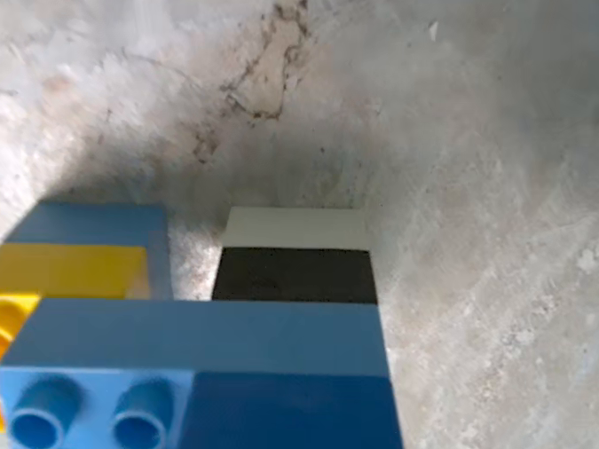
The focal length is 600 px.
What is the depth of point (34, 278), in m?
0.12
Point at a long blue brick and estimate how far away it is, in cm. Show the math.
Position in the image: (303, 429)
Endpoints: (184, 426), (399, 429)
Span in the image = √((399 − 184)² + (429 − 426)²) = 215 px
True span ≈ 3.1 cm
Depth = focal length × true span ÷ span in the image = 600 × 3.1 ÷ 215 = 8.7 cm
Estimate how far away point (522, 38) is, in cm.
13.5
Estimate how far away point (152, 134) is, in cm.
14.1
